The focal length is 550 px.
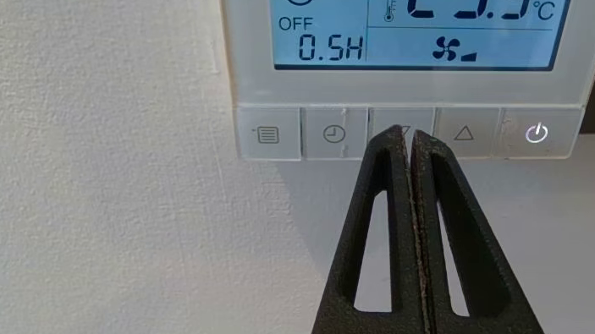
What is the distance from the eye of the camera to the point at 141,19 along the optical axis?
0.434 ft

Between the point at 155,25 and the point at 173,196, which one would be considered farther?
the point at 173,196

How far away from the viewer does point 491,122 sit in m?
0.120

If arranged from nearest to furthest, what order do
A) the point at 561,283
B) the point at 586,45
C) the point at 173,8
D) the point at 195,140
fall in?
the point at 586,45, the point at 173,8, the point at 195,140, the point at 561,283

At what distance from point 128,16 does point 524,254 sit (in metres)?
0.135

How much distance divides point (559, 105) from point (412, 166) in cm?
3.7

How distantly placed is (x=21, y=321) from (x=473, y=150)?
0.523ft

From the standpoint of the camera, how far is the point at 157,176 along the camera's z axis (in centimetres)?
15.8

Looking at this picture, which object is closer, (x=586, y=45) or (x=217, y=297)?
(x=586, y=45)

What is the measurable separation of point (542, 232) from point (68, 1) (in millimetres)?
146

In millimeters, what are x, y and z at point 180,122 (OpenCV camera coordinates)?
(-30, -12, 148)

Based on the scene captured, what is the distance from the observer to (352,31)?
4.36 inches

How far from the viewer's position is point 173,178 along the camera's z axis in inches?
6.26

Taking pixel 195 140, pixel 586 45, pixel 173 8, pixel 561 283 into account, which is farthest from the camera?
pixel 561 283

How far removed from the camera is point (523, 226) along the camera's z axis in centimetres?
16.4

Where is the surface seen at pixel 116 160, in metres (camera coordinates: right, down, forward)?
(-0.049, -0.002, 0.156)

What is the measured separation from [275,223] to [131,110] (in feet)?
0.171

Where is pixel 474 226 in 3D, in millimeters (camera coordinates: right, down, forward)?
(33, 11, 98)

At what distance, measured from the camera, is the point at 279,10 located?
109 mm

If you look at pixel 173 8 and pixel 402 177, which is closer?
pixel 402 177

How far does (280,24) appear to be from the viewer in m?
0.111

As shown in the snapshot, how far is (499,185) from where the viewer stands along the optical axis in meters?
0.155

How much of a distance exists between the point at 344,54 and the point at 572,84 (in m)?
0.050
